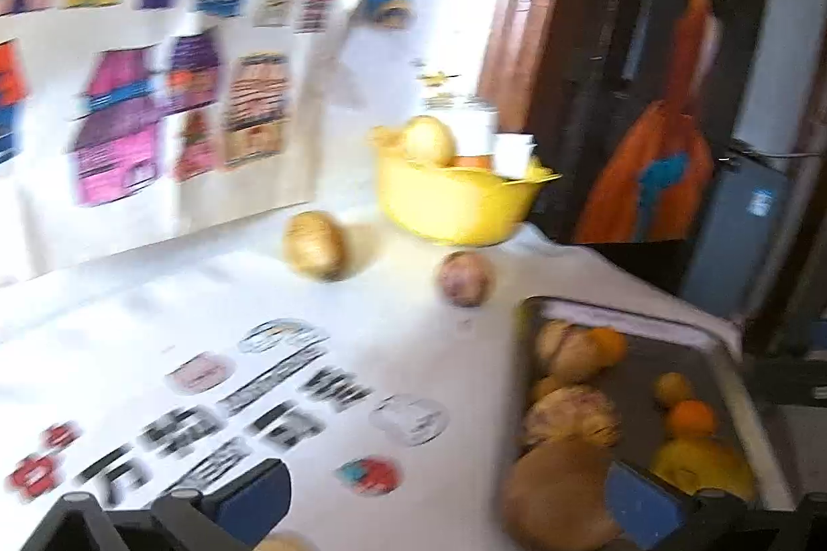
Estimate the brown speckled fruit located at (467, 276)'s real width, not how big it looks in the image. (Unit: mm) -> 48 millimetres
How much distance separates the camera from the yellow bowl, in mm? -> 489 millimetres
What's the straight distance from the brown speckled fruit located at (467, 276) over to the yellow bowl located at (452, 206), in mm? -> 116 millimetres
Where along the depth axis is the brown speckled fruit located at (467, 276), counting from the camera, in mm? -> 408 millimetres
